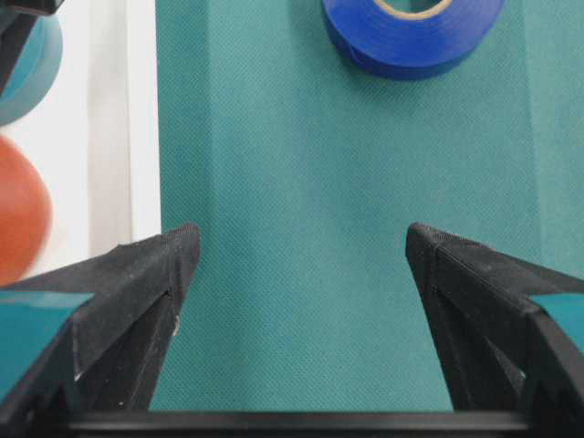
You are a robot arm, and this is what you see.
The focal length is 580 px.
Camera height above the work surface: 9 in
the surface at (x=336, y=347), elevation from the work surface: 0 in
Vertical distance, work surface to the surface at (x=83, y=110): 0 in
